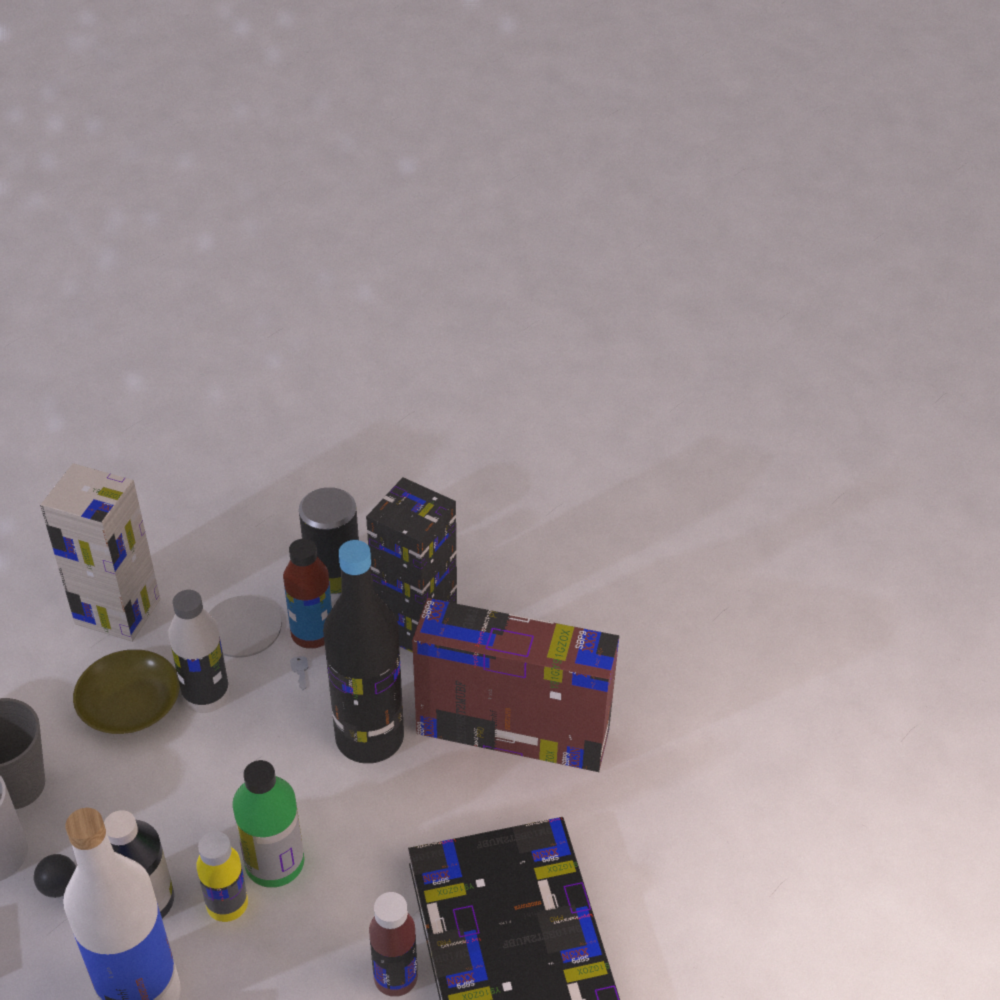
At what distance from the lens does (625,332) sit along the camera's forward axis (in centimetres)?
218.3

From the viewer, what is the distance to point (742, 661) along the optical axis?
177.8cm

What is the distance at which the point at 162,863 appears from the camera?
59.10 inches

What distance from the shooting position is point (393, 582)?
170.7cm

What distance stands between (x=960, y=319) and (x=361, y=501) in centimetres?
91.3

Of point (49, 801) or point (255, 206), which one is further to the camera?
point (255, 206)

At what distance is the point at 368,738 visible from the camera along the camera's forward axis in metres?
1.640

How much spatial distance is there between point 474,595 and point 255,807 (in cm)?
45.1

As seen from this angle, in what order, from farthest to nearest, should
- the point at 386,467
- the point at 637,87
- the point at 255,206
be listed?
the point at 637,87
the point at 255,206
the point at 386,467

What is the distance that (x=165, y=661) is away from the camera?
1.740 meters

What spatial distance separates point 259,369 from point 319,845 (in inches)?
29.84

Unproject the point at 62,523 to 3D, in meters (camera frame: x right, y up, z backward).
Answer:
(-0.472, -0.025, -1.667)

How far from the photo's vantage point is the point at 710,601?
1840 millimetres

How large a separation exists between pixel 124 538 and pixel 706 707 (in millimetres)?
673

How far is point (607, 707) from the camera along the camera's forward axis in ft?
5.277

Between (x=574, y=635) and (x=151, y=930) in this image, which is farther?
(x=574, y=635)

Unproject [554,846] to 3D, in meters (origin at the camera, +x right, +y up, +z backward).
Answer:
(0.055, -0.352, -1.570)
